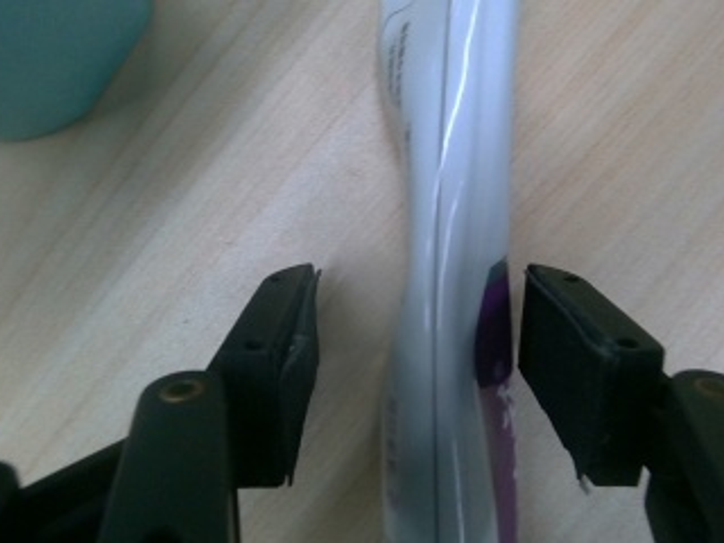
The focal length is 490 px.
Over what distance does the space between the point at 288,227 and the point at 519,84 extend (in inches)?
2.65

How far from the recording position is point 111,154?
121mm

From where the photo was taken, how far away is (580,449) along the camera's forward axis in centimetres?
7.4

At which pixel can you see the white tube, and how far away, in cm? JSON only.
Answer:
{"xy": [453, 272], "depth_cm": 7.8}

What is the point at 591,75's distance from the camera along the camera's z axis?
121 mm

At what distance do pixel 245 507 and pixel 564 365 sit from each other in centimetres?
8.4

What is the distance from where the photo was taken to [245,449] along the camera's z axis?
71 mm

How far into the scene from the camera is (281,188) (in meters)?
0.12

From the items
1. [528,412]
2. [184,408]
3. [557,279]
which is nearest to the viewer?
[184,408]

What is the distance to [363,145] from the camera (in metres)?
0.12

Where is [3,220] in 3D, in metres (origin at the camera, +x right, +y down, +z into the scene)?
(-0.087, -0.012, 0.121)

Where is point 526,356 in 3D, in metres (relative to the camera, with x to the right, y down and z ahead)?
(0.031, 0.016, 0.093)

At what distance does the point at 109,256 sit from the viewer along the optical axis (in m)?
0.12

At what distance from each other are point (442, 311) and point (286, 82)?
2.95 inches

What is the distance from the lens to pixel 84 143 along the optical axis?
12.1 centimetres

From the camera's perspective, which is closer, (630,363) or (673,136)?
(630,363)

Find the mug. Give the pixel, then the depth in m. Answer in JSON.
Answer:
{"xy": [14, 57], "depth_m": 0.094}

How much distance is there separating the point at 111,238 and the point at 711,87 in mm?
154
